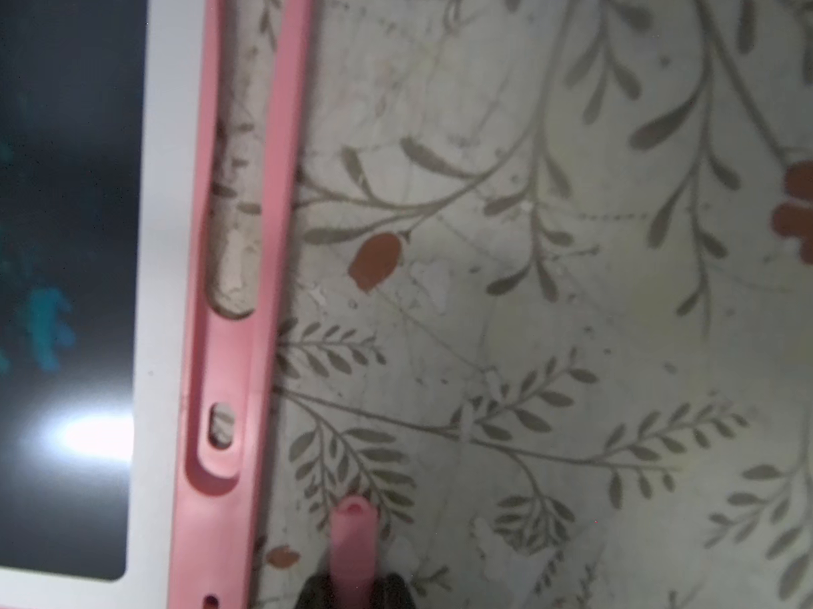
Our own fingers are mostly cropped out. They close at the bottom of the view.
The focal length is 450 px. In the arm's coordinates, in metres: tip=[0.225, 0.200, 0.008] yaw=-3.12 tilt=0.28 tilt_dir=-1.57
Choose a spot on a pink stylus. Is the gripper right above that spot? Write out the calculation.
Pink stylus: at (352, 541)
Spot straight below the gripper: (363, 601)
Error right in the picture ~ -0.003 m
Error up in the picture ~ 0.015 m
Picture right, in the arm's axes = (cos(yaw), sin(yaw)) = (cos(-3.12), sin(-3.12)) = (-1.000, -0.022)
Picture up, in the arm's axes = (-sin(yaw), cos(yaw)) = (0.022, -1.000)
Move = error right * picture right + error up * picture up = -0.003 * (-1.000, -0.022) + 0.015 * (0.022, -1.000) = (0.003, -0.015) m
New position = tip + move = (0.225, 0.200) + (0.003, -0.015) = (0.228, 0.185) m
Distance to move = sqrt(0.003**2 + (-0.015)**2) = 0.015 m
Lined up (within 0.02 m)? 0.015 < 0.02, so yes
